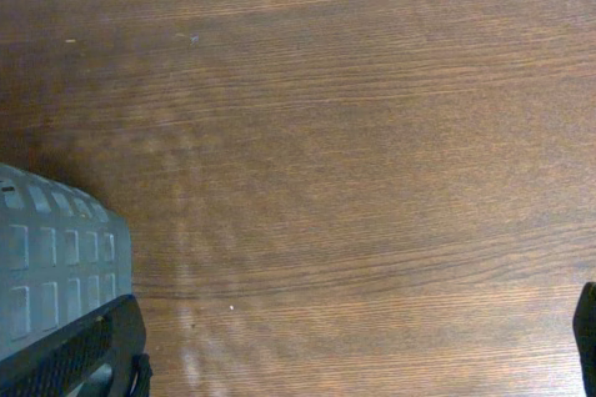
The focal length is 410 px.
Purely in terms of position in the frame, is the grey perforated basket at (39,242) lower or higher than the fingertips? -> higher
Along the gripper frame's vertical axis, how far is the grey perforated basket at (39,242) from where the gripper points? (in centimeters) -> down: 7.1 centimeters
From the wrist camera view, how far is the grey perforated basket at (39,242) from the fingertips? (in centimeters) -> approximately 23.5 centimeters
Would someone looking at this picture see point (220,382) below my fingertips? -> yes
